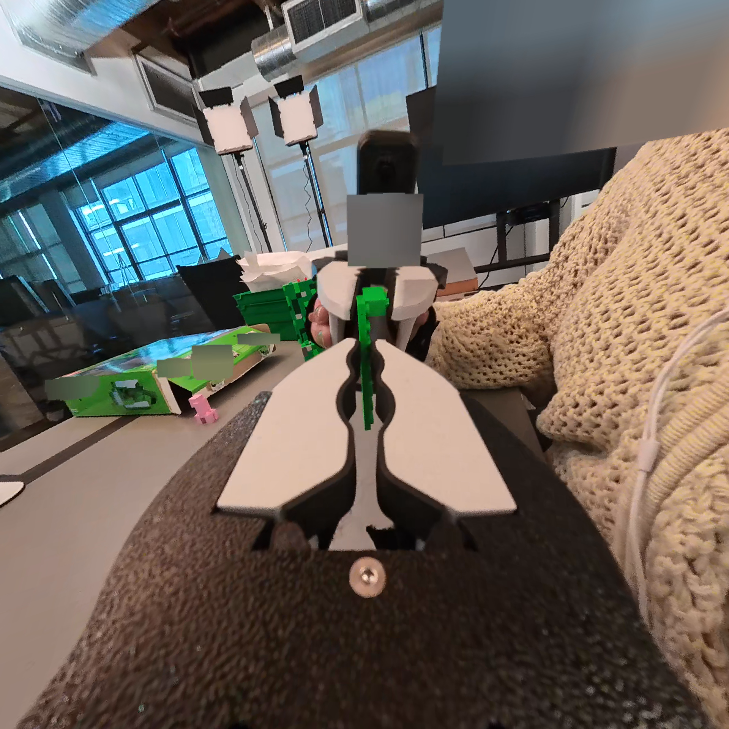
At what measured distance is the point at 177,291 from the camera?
3705 millimetres

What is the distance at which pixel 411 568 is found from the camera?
51mm

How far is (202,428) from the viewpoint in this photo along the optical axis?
40.7 centimetres

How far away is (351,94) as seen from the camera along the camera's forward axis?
138.96 inches

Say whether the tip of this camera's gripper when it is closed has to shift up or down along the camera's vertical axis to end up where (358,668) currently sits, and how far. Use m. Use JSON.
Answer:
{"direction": "down", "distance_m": 0.049}

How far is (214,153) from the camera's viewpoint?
383.9cm

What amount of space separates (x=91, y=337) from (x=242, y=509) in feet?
14.27

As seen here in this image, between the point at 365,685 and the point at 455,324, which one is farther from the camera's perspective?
the point at 455,324

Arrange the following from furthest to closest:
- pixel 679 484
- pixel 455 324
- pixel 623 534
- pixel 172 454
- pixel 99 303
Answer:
pixel 99 303 → pixel 172 454 → pixel 455 324 → pixel 623 534 → pixel 679 484

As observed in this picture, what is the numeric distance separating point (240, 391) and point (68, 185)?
218.10 inches

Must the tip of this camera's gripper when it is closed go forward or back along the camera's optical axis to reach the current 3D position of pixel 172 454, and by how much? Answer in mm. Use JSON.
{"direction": "forward", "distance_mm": 219}

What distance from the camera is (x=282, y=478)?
6.9cm

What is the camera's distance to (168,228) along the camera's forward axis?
14.826 feet

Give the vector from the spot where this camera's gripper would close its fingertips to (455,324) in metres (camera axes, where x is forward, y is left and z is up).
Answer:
(0.188, -0.098, 0.035)

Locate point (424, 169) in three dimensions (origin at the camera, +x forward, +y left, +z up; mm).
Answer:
(2472, -483, 1573)

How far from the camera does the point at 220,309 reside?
4.782ft

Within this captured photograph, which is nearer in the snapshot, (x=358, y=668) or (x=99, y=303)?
(x=358, y=668)

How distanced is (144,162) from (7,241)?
1932mm

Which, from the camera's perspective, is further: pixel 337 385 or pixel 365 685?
pixel 337 385

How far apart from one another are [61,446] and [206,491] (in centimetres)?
58.0

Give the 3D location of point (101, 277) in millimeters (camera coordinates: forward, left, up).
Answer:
(4301, 3703, 1225)

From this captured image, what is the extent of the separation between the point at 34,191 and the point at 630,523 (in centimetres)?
613.5

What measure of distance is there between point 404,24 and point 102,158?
3.87 metres

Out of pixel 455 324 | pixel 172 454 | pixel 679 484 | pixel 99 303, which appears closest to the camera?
pixel 679 484

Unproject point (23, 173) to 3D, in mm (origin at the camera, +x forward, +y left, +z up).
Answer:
(3632, 4047, 2266)

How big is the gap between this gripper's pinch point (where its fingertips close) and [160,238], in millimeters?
5656

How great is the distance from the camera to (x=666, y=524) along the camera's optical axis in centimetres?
9.6
